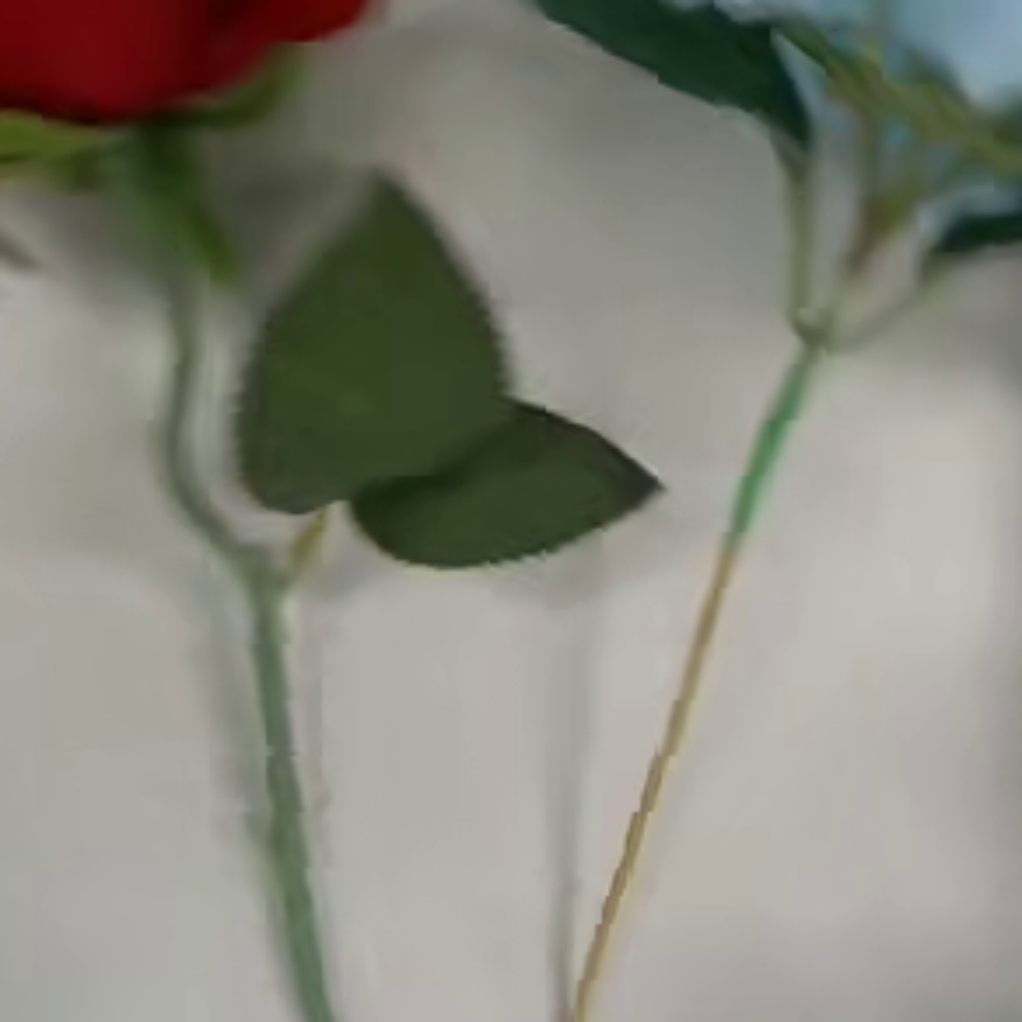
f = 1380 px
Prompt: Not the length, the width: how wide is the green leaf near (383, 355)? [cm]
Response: 4.2

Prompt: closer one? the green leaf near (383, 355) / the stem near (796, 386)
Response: green leaf

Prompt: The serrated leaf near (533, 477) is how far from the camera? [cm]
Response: 23.0

